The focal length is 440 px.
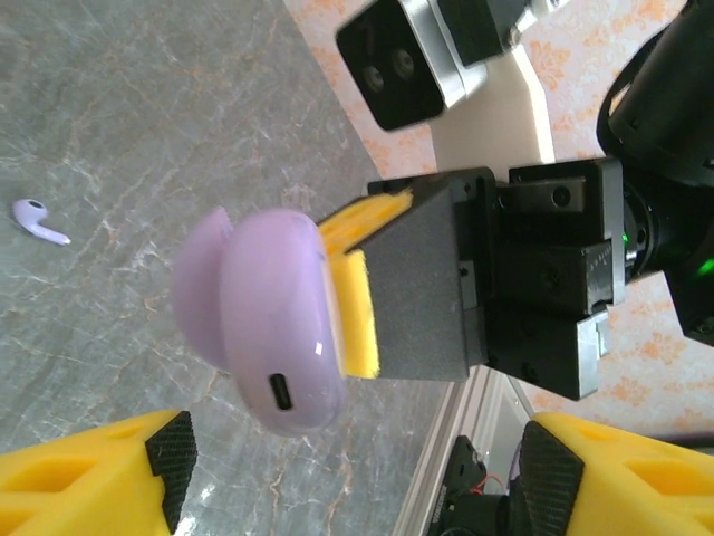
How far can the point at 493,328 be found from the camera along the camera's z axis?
0.463ft

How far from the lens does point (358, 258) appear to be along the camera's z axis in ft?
0.363

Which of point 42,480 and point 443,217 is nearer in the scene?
point 42,480

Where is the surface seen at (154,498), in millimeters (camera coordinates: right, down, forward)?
(-35, 41, 78)

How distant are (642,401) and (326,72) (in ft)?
2.230

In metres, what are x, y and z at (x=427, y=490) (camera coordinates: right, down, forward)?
(0.082, 0.237, 0.467)

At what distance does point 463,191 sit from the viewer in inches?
5.06

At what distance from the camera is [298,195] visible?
44.2cm

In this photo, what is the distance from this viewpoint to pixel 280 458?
0.336 metres

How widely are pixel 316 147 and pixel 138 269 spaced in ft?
0.852

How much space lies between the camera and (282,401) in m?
0.093

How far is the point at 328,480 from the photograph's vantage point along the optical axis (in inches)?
14.43

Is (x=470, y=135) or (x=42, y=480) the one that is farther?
(x=470, y=135)

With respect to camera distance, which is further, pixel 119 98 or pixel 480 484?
pixel 480 484

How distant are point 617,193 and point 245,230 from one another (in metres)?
0.100

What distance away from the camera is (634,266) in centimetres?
17.3

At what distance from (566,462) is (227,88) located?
1.370 ft

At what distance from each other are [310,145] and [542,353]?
1.313 ft

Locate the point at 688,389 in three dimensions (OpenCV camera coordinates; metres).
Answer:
(0.486, 0.173, 0.626)

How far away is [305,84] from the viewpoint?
0.509 meters

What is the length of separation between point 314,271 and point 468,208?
61 millimetres

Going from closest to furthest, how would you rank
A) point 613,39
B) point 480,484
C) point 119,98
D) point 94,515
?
1. point 94,515
2. point 119,98
3. point 613,39
4. point 480,484

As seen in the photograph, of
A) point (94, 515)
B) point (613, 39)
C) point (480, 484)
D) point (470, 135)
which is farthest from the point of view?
point (480, 484)
